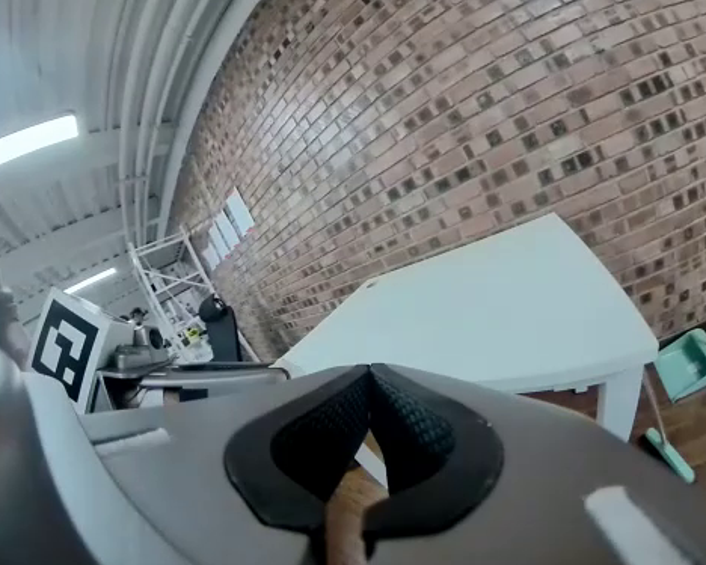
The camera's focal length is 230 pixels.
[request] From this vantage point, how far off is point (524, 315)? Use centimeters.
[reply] 29 cm or so.
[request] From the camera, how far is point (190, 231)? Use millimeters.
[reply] I'd estimate 2156 mm.
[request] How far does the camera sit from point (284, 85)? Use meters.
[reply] Point (284, 85) sits about 0.82 m away.
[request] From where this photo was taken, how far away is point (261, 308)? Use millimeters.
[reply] Its depth is about 1846 mm.
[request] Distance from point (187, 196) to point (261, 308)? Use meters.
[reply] 1.34 m or so.
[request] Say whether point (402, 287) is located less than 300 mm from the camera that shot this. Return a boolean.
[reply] false
